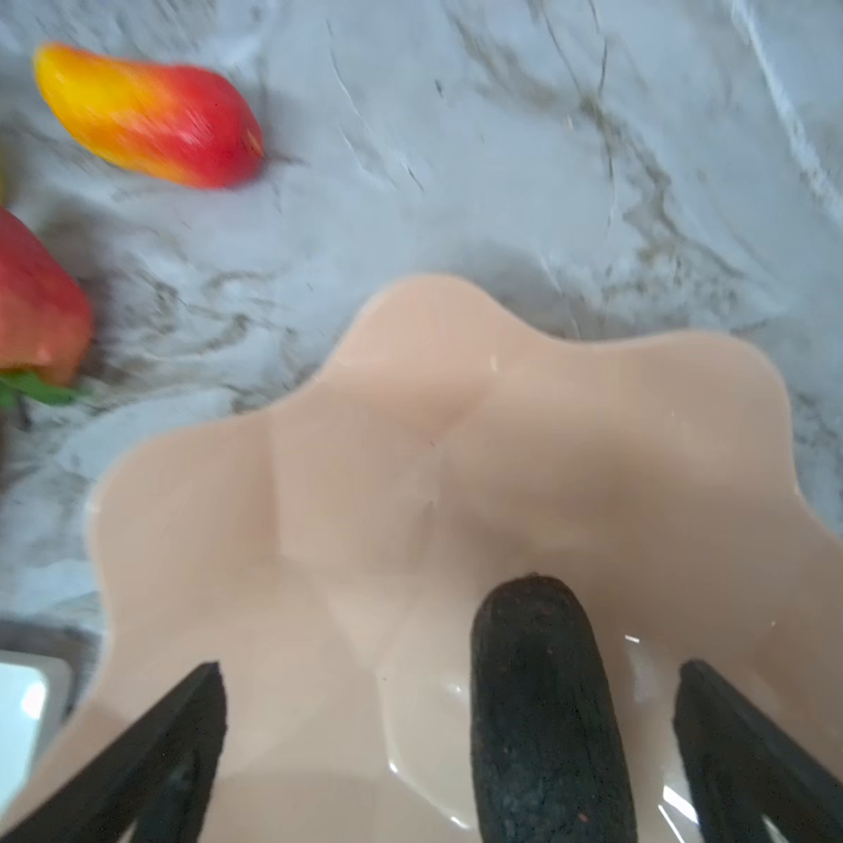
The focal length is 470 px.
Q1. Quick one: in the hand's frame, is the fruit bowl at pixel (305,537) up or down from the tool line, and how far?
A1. Down 21 mm

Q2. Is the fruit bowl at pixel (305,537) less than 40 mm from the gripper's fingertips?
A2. No

